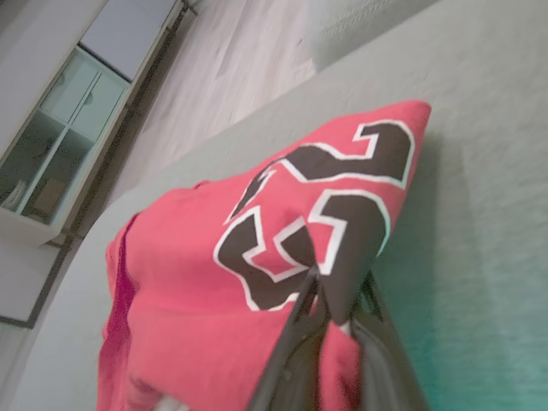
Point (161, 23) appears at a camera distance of 99 inches.
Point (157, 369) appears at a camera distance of 5 inches.
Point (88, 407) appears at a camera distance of 11 inches.
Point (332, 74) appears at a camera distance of 10 inches.
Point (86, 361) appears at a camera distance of 12 inches.
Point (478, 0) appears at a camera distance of 7 inches.
